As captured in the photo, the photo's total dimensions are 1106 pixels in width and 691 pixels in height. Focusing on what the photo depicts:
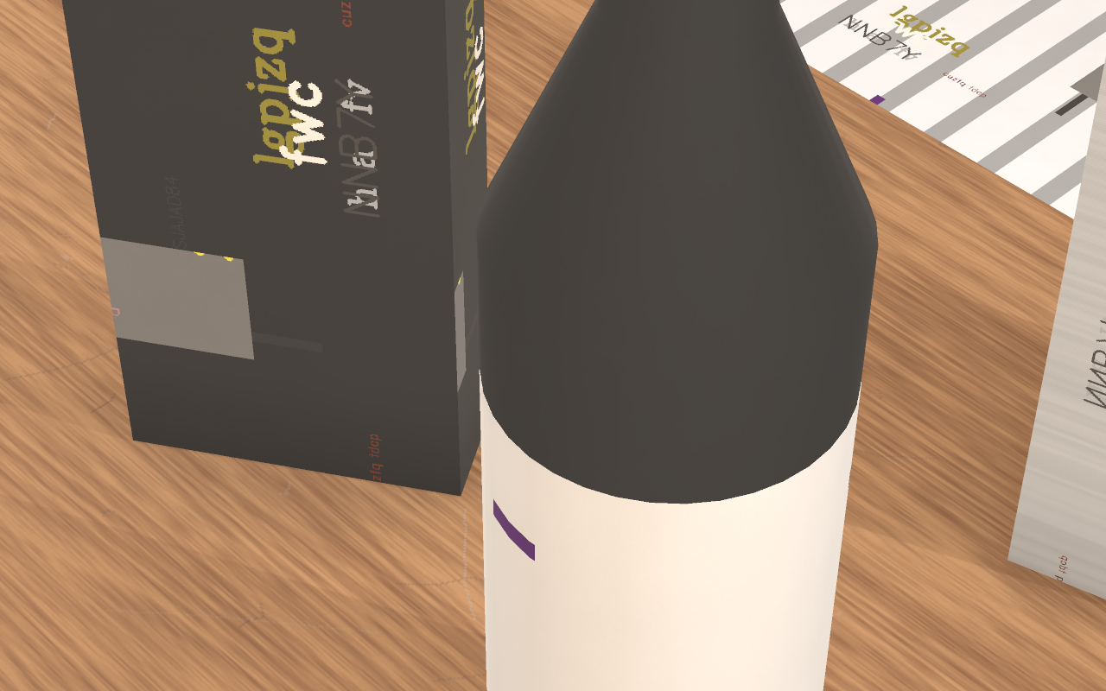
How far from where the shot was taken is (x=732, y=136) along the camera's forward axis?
42.3 centimetres

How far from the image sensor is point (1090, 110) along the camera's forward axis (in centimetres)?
184.2

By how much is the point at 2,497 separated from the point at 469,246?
151 millimetres

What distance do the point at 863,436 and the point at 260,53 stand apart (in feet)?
0.69

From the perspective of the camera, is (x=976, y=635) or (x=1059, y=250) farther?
(x=1059, y=250)

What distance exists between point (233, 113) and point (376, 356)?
0.08 m

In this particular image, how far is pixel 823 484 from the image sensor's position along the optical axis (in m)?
0.48

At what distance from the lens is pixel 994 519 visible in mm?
662

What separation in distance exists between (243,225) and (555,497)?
0.578 ft

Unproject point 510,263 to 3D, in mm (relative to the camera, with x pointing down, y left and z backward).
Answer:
(-15, 8, -448)

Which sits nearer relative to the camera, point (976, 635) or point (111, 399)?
point (976, 635)

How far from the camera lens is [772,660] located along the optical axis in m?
0.50

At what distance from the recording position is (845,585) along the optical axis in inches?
25.38

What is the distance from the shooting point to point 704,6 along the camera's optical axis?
41.0cm

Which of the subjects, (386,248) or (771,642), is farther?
(386,248)

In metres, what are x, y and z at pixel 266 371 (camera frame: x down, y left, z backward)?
(0.007, 0.076, -0.651)

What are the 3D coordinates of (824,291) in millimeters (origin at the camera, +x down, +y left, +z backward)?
(-10, -49, -442)

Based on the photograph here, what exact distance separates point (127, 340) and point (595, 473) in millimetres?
231

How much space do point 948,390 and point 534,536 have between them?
246mm

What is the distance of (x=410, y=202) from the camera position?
1.963 feet

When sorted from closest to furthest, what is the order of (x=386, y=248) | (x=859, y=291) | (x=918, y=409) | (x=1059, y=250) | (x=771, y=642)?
1. (x=859, y=291)
2. (x=771, y=642)
3. (x=386, y=248)
4. (x=918, y=409)
5. (x=1059, y=250)

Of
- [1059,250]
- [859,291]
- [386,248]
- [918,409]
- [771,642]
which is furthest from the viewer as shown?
[1059,250]

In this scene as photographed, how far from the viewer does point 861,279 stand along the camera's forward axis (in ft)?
1.48
